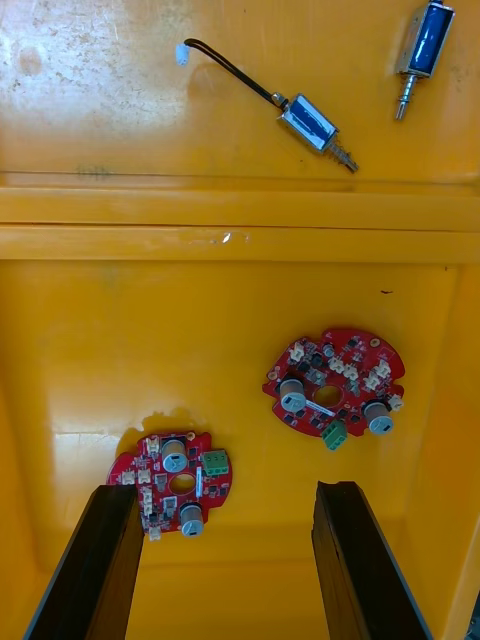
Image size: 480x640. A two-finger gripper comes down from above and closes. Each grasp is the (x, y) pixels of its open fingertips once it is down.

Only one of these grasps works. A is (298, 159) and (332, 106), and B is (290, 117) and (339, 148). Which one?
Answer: A

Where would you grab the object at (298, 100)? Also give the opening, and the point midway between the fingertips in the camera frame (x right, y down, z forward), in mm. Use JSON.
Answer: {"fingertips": [[293, 162], [337, 104]], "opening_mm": 38, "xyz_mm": [47, -98, 217]}

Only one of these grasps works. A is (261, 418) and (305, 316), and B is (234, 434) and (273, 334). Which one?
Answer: A

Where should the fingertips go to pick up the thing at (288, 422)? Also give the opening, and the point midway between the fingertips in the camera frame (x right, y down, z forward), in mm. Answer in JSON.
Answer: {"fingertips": [[320, 443], [406, 351]], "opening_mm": 90, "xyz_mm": [92, 62, 274]}

